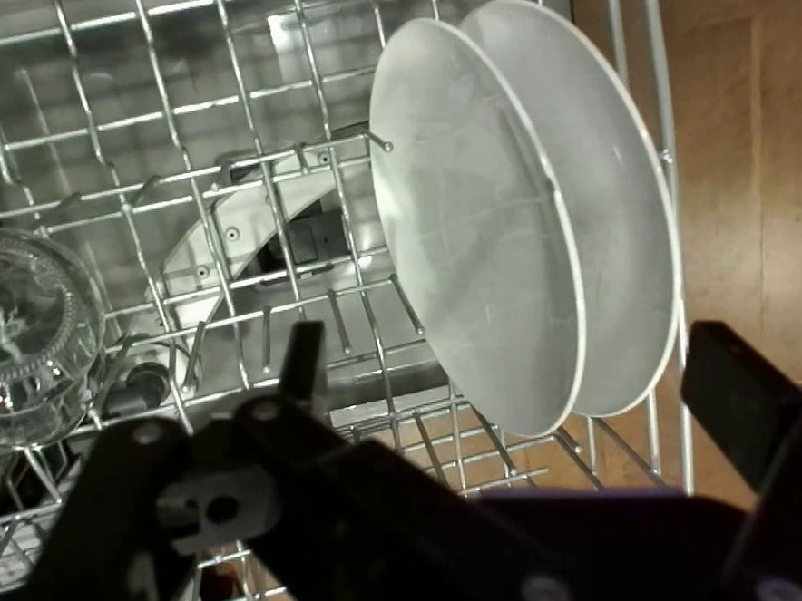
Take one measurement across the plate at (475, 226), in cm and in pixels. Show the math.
Real size ≈ 18.9 cm
Opposite edges: (414, 20), (539, 434)
Apparent size = √((539 − 414)² + (434 − 20)²) = 432 px
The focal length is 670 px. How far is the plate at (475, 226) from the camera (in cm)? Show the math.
Distance from the camera = focal length × real size / apparent size = 670 × 18.9 / 432 = 29.3 cm
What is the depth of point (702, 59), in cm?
100.4
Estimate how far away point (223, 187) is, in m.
0.401
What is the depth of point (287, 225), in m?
0.431
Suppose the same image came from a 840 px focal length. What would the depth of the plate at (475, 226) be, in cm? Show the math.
Distance from the camera = focal length × real size / apparent size = 840 × 18.9 / 432 = 36.7 cm
